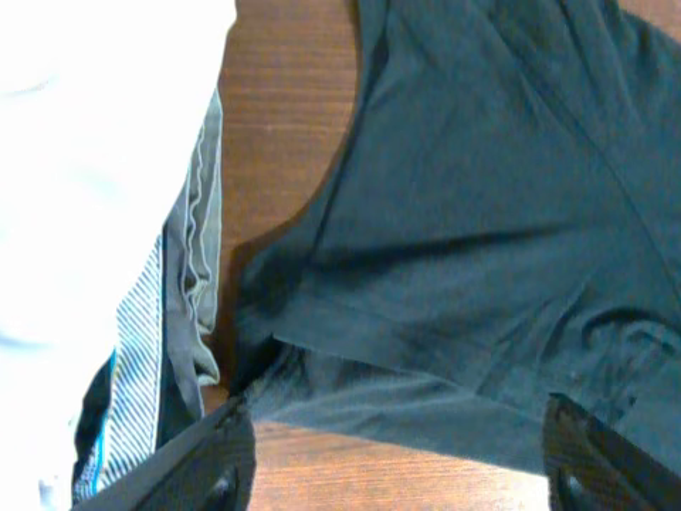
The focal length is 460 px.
Prompt: In this image, how far are the gripper's fingertips from the fabric near (572, 234)?
[A] 12.5 cm
[B] 19.4 cm
Response: B

